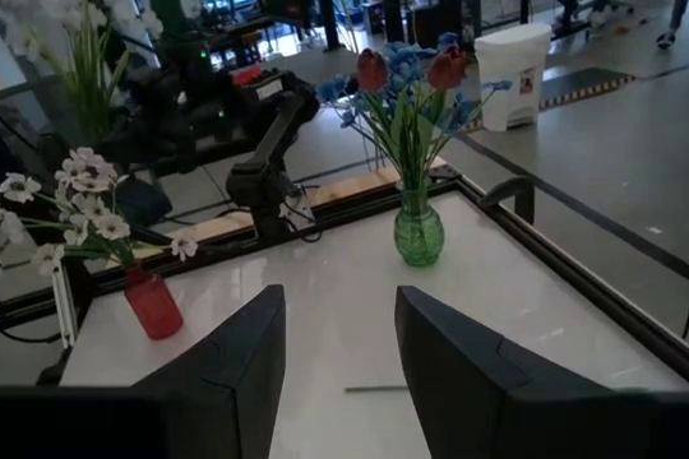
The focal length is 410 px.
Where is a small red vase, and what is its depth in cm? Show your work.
Location: (149, 295)
Opposite edges: (133, 310), (169, 291)
Size in pixels = sqrt((169 - 133)^2 + (310 - 291)^2) = 41 px
Real size ≈ 5.8 cm
Depth = focal length * real size / size in pixels = 410 * 5.8 / 41 = 58.0 cm
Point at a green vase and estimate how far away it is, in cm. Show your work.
Location: (419, 225)
Opposite edges: (394, 226), (443, 226)
Size in pixels = 443 - 394 = 49 px
Real size ≈ 7.2 cm
Depth = focal length * real size / size in pixels = 410 * 7.2 / 49 = 60.2 cm
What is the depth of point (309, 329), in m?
0.579
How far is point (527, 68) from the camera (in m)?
2.759
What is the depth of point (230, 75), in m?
0.632
